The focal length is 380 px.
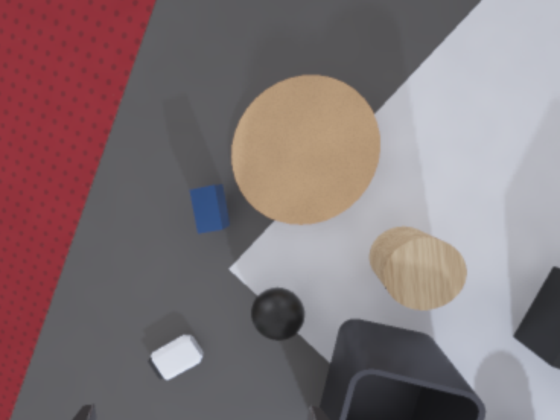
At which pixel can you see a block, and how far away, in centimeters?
[210, 209], 27.3 centimeters

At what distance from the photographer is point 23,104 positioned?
97.1cm

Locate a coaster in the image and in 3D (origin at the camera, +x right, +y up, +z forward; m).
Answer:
(306, 149), at (0.015, 0.041, 0.290)

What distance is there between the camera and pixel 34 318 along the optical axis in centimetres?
101.6

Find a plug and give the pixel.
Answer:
[175,356]

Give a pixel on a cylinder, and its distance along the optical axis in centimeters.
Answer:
(417, 268), 23.8 centimeters

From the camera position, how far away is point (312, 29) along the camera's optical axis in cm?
28.9

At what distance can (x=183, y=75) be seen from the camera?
11.65 inches

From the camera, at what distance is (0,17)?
95.8cm

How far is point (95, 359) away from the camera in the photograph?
0.318 meters

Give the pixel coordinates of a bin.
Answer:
[400,419]

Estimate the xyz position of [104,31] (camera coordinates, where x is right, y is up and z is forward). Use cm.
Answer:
(-44.1, 43.9, 94.6)

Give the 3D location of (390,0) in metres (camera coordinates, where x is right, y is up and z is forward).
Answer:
(0.065, 0.130, 0.286)

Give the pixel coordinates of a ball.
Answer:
[277,314]

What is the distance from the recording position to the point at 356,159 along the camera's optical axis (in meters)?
0.289

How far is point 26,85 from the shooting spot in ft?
3.171
